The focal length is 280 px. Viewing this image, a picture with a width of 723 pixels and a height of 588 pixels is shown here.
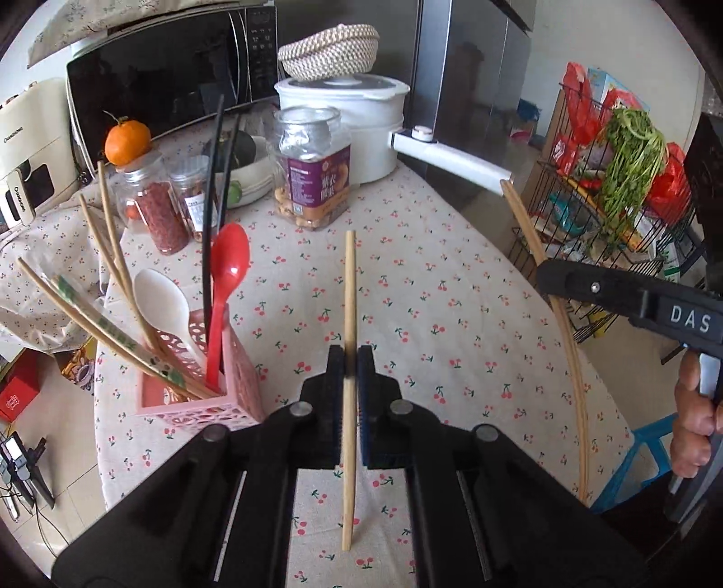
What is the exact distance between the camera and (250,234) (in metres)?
0.385

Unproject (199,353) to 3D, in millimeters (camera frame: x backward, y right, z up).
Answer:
(-177, -109, -50)

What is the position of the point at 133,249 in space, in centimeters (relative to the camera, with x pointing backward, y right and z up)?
(-35.8, -35.9, 5.7)

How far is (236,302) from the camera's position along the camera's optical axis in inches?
12.18

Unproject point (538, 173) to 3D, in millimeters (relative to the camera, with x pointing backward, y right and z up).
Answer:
(-474, 417, 244)

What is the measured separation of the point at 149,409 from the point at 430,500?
0.562 ft

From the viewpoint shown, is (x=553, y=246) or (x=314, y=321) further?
(x=553, y=246)

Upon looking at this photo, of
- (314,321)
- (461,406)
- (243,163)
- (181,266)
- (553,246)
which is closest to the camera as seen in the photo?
(461,406)

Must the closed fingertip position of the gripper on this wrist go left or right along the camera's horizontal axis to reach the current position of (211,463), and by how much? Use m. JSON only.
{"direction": "left", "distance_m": 0.034}

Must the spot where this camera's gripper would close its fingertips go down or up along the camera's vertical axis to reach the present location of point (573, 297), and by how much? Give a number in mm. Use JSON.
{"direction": "up", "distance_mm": 27}

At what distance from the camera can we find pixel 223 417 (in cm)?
16.9

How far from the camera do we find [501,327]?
0.295 meters

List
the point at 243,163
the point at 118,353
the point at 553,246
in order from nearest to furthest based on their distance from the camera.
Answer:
the point at 118,353
the point at 243,163
the point at 553,246

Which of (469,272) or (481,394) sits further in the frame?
(469,272)

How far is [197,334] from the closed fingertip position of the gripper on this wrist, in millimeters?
124

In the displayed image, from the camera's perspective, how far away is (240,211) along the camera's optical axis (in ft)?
1.383

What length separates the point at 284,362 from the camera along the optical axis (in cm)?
26.5

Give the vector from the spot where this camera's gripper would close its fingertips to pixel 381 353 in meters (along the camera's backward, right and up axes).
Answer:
(-0.147, 0.033, -0.035)

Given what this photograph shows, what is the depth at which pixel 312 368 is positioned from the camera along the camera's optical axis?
26.2 centimetres

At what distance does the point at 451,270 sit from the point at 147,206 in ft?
1.368

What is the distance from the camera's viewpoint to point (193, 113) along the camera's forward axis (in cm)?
42.5

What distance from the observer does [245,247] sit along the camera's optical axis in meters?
0.160

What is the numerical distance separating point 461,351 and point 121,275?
31.6 cm

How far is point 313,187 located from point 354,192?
146 millimetres

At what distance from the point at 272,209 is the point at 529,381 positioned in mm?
435

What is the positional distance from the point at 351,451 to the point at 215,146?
0.177 m

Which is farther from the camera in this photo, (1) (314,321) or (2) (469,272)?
(2) (469,272)
